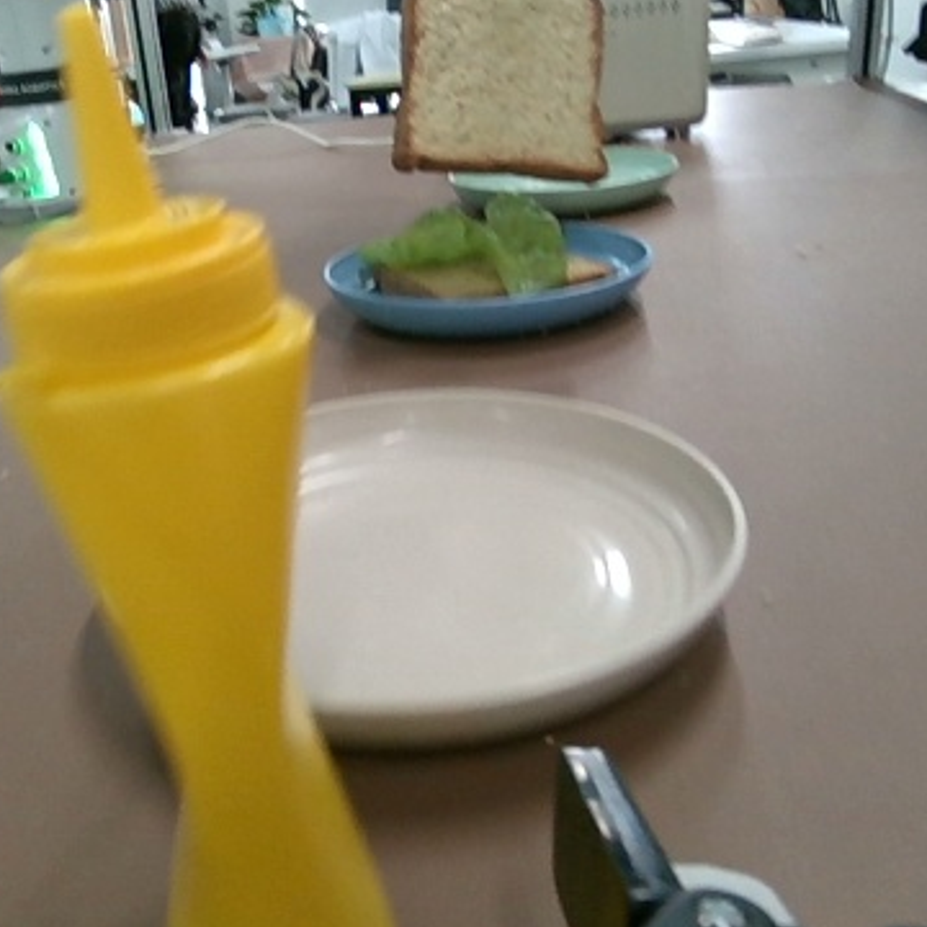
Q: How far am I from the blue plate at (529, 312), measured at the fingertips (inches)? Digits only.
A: 15.7
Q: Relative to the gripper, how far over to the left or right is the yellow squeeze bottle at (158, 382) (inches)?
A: left by 0.4
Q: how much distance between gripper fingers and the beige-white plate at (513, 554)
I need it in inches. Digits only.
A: 6.9
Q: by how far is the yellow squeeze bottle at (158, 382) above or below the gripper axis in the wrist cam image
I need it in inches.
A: up by 2.7
